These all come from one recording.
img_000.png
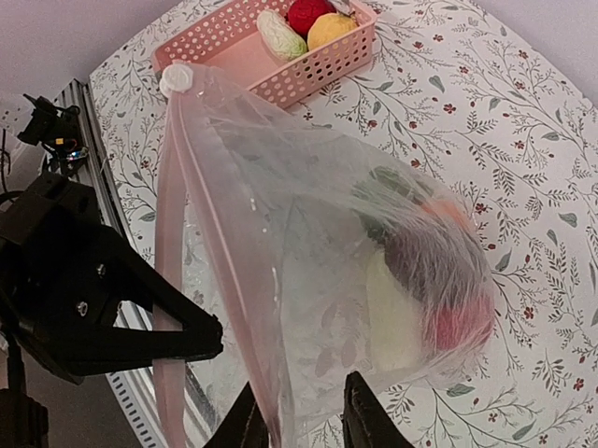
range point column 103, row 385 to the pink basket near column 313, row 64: 0.549 m.
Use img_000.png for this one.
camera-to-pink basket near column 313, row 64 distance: 0.367 m.
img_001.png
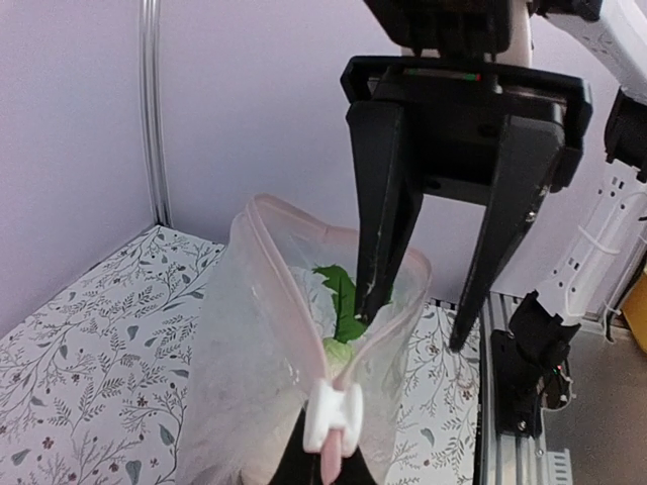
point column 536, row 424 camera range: 0.354 m.
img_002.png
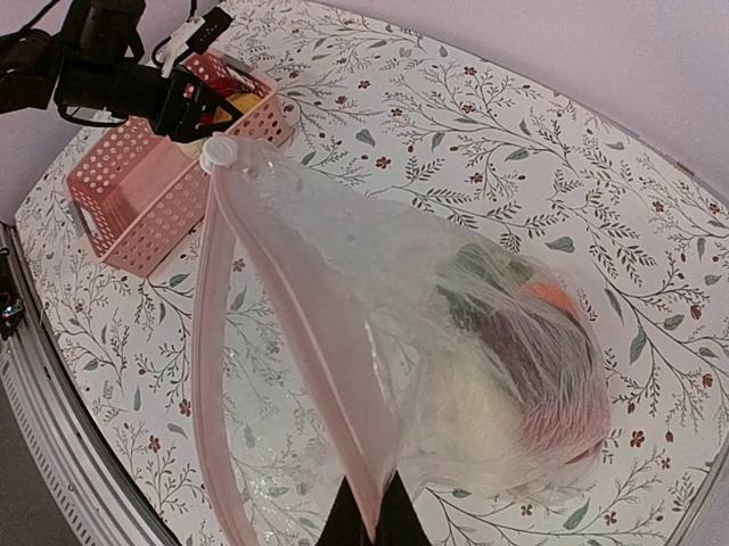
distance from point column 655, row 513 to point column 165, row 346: 0.546 m.
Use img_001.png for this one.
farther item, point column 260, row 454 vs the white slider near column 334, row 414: Point column 260, row 454.
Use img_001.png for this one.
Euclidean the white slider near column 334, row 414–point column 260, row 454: 0.309 m.
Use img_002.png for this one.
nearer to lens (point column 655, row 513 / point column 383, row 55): Point column 655, row 513.
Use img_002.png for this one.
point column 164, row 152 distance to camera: 0.507 m.
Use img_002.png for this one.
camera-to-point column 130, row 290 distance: 0.436 m.
